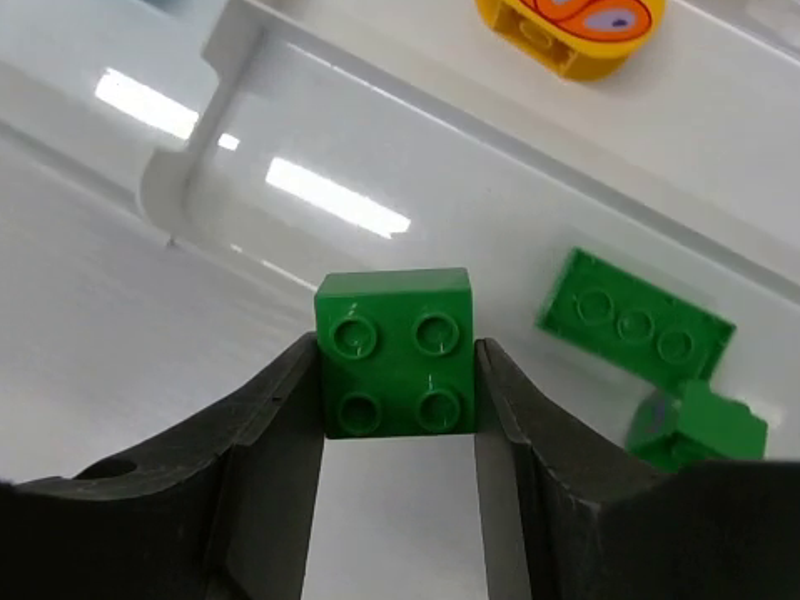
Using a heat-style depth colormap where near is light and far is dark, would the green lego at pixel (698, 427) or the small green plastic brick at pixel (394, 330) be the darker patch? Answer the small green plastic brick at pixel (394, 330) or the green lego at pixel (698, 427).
The green lego
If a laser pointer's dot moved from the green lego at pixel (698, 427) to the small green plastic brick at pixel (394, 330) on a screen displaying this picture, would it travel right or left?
Left
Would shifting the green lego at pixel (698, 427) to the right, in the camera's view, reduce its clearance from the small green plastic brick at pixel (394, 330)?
No
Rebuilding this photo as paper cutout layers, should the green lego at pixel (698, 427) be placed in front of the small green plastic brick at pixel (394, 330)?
No
